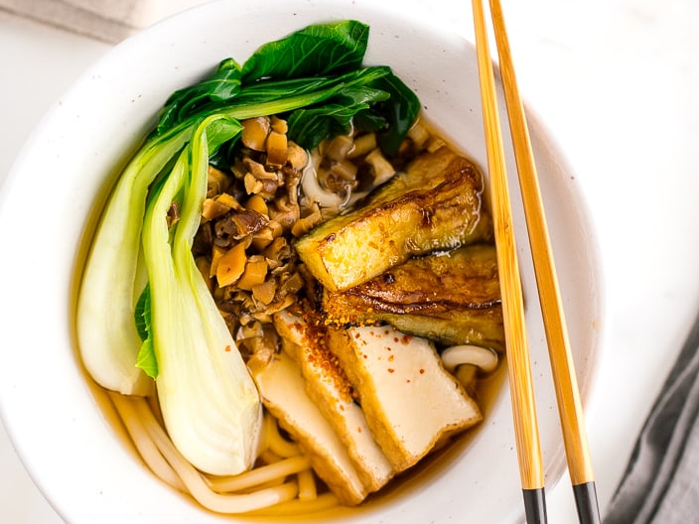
**Roughly how long would you say the fried eggplant slice seen at [401, 220] is (inches)? Return JSON.**
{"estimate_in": 2.3}

**Confirm or deny: the fried eggplant slice seen at [401, 220] is wider than 0.5 inches. Return JSON.**
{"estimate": true}

**What's the z-distance of the bok choy seen at [166, 218] from the camera (inches)? Return JSON.**
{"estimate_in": 16.3}

